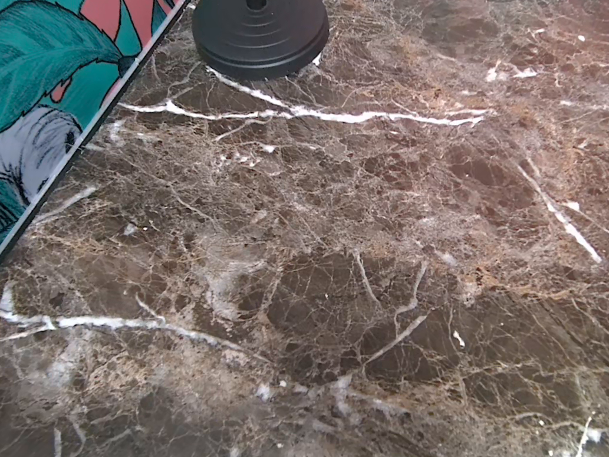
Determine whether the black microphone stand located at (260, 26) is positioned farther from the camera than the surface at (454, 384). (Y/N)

Y

